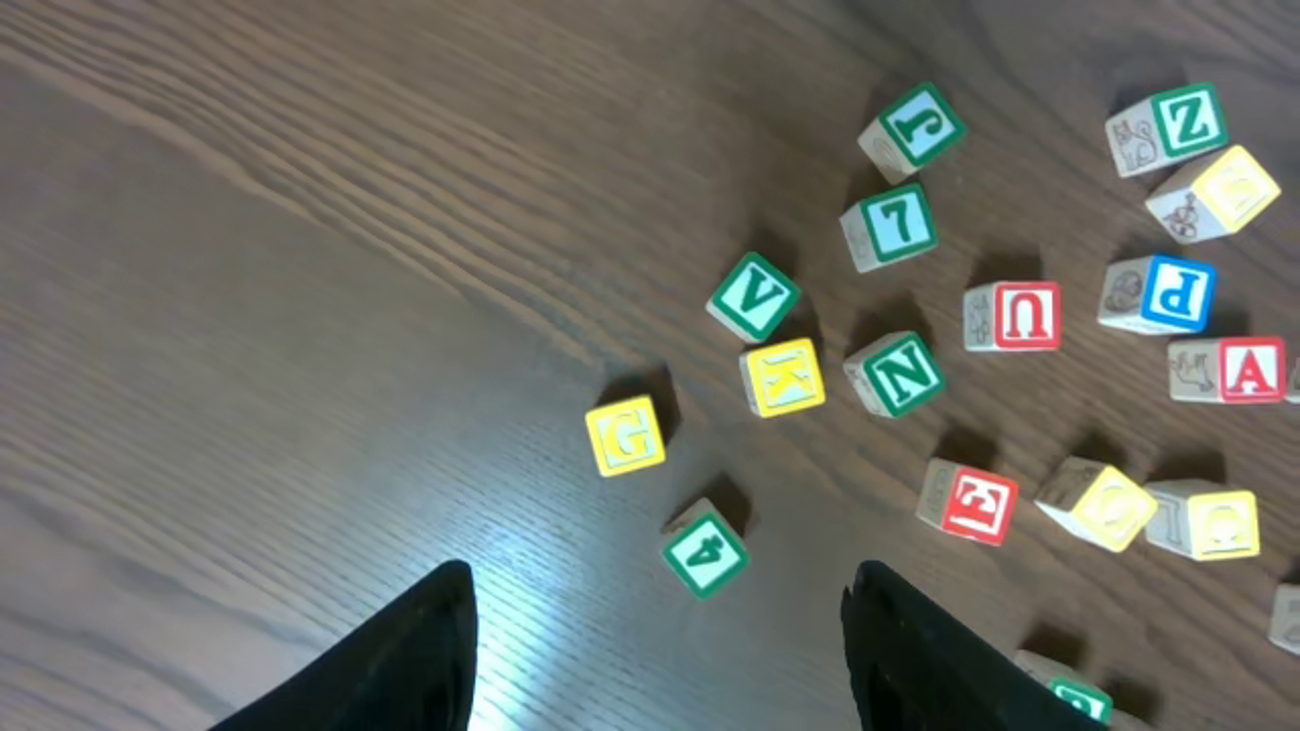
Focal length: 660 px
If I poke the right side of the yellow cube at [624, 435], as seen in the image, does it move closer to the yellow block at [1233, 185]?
No.
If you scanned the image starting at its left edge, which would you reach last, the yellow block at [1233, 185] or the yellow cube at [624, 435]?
The yellow block.
